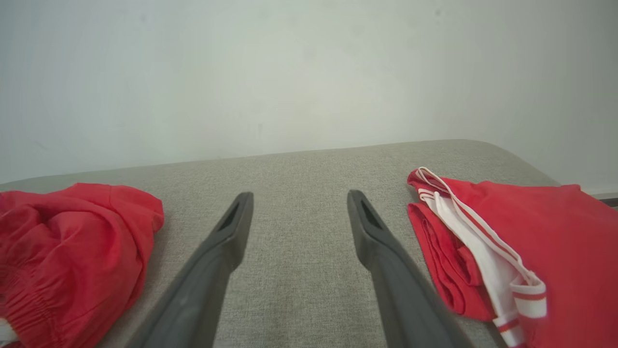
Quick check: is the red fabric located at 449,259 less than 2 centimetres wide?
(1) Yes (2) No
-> 2
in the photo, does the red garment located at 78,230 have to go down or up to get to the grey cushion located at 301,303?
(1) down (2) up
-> 1
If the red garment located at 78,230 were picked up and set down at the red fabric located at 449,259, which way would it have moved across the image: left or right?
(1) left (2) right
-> 2
